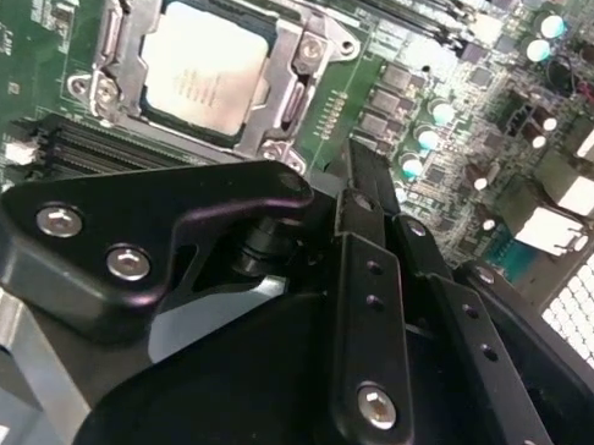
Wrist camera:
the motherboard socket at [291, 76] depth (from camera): 19 centimeters.
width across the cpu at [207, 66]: 4 centimeters.
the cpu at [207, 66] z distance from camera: 19 centimeters.
